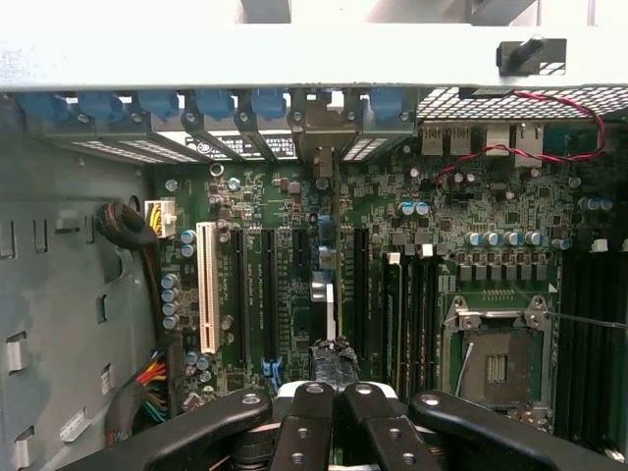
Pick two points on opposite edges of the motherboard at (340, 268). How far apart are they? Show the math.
Actual size ≈ 27.6 cm
Edge pixels: (161, 259), (562, 281)
Size in pixels = √((562 - 161)² + (281 - 259)²) = 402 px
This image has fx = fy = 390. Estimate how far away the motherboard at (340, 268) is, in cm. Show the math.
Depth = focal length × actual size / size in pixels = 390 × 27.6 / 402 = 26.8 cm
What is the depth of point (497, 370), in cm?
26.8
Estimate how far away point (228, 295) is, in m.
0.262
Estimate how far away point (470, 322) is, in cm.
26.1
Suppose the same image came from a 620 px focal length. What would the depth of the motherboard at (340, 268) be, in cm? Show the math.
Depth = focal length × actual size / size in pixels = 620 × 27.6 / 402 = 42.6 cm
